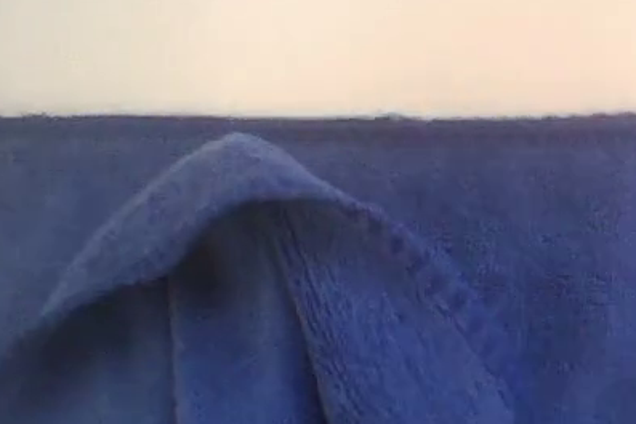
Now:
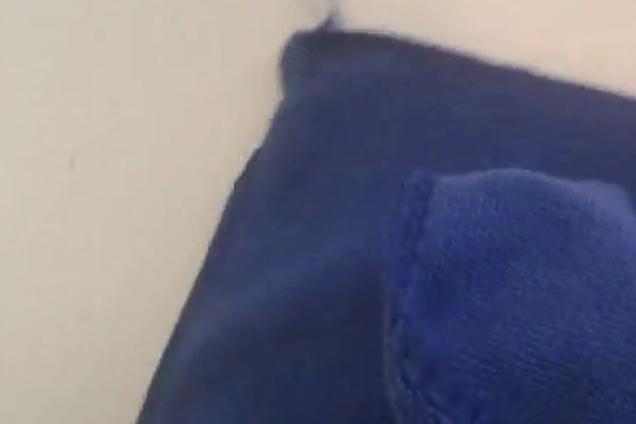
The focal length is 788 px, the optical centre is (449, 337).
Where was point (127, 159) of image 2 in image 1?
out of view
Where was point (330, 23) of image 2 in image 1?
out of view
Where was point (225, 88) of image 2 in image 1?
out of view
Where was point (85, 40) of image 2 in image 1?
out of view
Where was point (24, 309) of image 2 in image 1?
out of view
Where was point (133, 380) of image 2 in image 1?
out of view
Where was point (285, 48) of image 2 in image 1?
out of view
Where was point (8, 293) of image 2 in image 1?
out of view
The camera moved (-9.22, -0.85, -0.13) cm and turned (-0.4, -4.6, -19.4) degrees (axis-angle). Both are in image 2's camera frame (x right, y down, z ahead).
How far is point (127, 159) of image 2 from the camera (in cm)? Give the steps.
Match in image 1: out of view, so can't triangulate
Depth ≈ 27.1 cm
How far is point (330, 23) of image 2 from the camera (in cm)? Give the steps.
Match in image 1: out of view, so can't triangulate
Depth ≈ 24.4 cm
